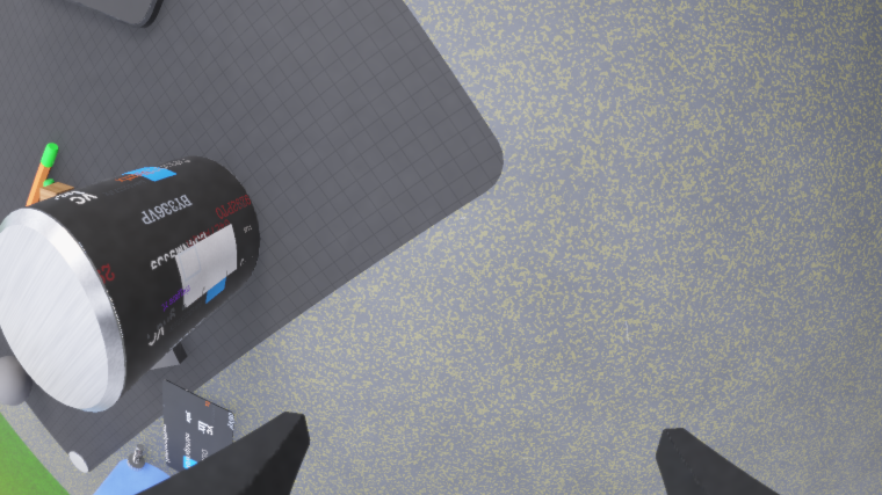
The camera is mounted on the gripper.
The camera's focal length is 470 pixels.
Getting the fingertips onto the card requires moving 7.5 inches to the left, 3.7 inches down and 3.9 inches forward.
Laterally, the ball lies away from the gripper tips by 14.1 inches to the left.
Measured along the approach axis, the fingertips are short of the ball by 2.9 inches.
